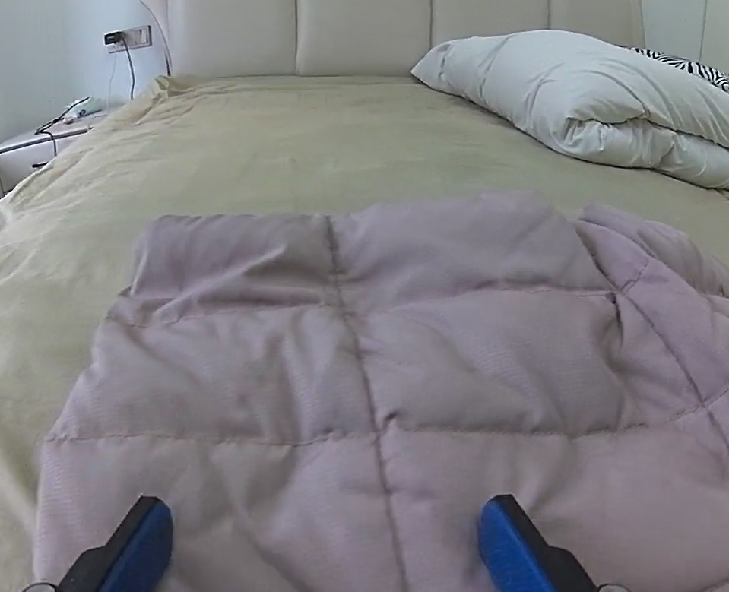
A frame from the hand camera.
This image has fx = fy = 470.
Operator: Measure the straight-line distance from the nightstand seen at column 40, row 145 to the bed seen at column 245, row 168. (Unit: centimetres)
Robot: roughly 117.8 cm
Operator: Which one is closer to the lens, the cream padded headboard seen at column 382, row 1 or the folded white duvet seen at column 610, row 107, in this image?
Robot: the folded white duvet
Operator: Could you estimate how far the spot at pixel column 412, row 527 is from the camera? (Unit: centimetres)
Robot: roughly 11.7 cm
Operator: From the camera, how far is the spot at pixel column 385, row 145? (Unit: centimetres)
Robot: roughly 72.3 cm
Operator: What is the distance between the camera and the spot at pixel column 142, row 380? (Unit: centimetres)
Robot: roughly 16.0 cm
